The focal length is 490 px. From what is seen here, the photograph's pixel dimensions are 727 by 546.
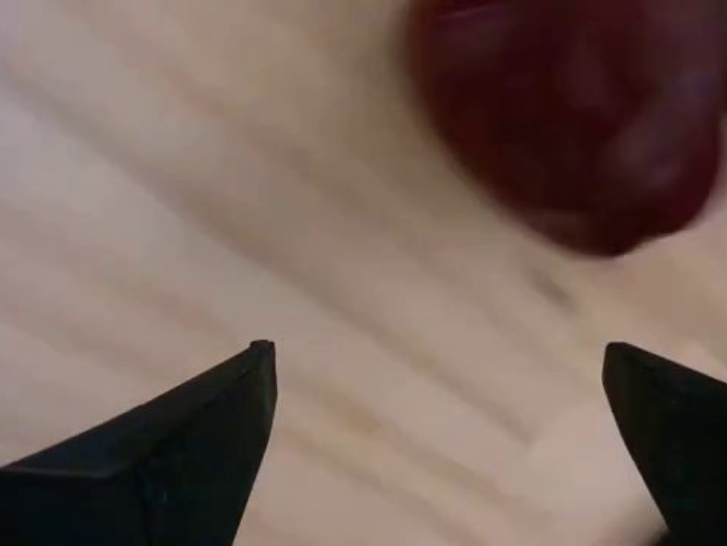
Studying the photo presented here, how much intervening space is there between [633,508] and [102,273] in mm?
233

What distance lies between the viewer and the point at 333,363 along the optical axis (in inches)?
6.73

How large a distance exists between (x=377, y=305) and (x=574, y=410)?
9.3cm

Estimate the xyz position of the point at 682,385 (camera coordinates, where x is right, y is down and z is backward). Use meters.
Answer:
(0.054, 0.019, -0.078)

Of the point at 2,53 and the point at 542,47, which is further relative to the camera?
the point at 2,53

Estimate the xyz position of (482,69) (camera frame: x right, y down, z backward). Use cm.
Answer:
(2.4, -4.2, -9.9)

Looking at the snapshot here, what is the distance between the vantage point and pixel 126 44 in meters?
0.134

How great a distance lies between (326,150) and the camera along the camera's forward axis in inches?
5.81

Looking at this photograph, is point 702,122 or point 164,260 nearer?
point 702,122

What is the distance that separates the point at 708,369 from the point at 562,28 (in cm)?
16.6

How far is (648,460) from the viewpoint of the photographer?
87 mm

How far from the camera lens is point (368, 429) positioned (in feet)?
0.595

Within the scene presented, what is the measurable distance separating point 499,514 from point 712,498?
14.7cm

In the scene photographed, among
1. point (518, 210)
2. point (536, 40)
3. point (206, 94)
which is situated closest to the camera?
point (536, 40)

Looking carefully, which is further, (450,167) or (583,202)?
(450,167)

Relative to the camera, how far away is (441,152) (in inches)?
5.93

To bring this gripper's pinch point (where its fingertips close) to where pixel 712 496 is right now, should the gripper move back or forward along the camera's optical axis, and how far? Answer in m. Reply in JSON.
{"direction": "back", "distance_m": 0.037}

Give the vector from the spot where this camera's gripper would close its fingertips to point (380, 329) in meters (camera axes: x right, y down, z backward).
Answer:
(-0.013, 0.000, -0.061)

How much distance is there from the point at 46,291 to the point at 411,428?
0.128 m

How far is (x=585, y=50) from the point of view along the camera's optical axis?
0.090 meters

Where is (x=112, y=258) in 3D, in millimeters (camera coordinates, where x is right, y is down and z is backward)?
(-74, -4, -152)

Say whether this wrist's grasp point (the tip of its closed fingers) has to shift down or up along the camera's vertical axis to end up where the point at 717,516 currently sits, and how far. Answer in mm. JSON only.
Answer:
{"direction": "down", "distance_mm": 18}

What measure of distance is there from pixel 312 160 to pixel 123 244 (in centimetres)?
6.1

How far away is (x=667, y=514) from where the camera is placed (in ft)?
0.270

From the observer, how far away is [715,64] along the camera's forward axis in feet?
0.304

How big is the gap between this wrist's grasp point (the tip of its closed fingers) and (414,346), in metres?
0.065

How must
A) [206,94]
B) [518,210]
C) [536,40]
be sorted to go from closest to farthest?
[536,40] → [518,210] → [206,94]
